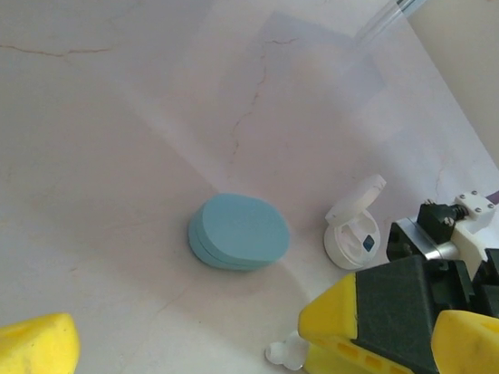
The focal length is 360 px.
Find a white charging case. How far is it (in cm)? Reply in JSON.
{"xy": [354, 234], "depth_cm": 26.6}
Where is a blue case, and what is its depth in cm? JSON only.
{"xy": [237, 232], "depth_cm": 19.5}
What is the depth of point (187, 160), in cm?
23.1
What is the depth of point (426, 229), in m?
0.219
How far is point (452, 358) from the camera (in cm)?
8.6
